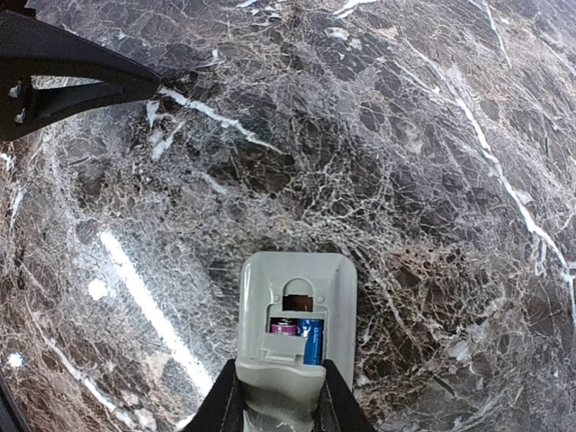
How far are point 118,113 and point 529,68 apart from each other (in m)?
0.302

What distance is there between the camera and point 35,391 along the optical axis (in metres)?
0.132

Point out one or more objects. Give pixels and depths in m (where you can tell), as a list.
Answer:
- pale grey battery cover (275, 378): 0.083 m
- remote control (297, 283): 0.120 m
- blue battery (312, 340)

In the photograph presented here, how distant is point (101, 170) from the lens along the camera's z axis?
165mm

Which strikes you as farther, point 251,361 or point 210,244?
point 210,244

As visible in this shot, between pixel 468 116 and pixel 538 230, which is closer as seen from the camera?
pixel 538 230

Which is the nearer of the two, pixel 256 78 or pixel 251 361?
pixel 251 361

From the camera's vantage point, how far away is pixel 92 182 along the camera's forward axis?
16.3cm

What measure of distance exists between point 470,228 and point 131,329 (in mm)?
184

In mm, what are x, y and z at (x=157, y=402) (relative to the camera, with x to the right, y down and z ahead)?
(-62, 95, 129)

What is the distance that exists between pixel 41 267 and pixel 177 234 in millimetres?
100

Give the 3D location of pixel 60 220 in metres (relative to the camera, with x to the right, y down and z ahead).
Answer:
(-0.136, 0.002, 0.159)

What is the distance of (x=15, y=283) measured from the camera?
0.151 meters

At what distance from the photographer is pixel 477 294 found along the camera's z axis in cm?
13.2

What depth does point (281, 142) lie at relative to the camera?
0.160 m

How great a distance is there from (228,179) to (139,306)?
80mm

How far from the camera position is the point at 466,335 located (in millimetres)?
127

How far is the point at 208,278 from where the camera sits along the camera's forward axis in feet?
0.473
